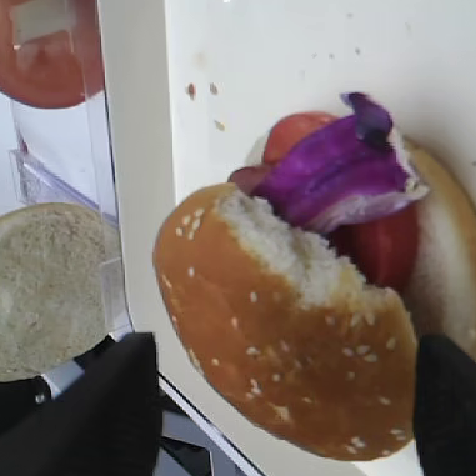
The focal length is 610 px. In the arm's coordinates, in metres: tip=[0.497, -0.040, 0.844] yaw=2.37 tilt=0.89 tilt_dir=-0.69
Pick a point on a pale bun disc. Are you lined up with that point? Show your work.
Pale bun disc: pixel (19, 312)
Spot straight below the gripper: (418, 310)
Gap right in the image ≈ -0.199 m
Gap up in the image ≈ -0.090 m
Image right, in the arm's axes = (cos(yaw), sin(yaw)) = (cos(2.37), sin(2.37)) = (-0.717, 0.697)
Image up, in the arm's axes = (-sin(yaw), cos(yaw)) = (-0.697, -0.717)
Move = gap right * image right + gap up * image up = -0.199 * (-0.717, 0.697) + (-0.090) * (-0.697, -0.717) = (0.205, -0.074) m
Goal = tip + move = (0.497, -0.040) + (0.205, -0.074) = (0.702, -0.114) m
Distance to move = sqrt(0.205^2 + (-0.074)^2) = 0.218 m
Lined up (within 0.02 m)? 0.218 >= 0.02, so no
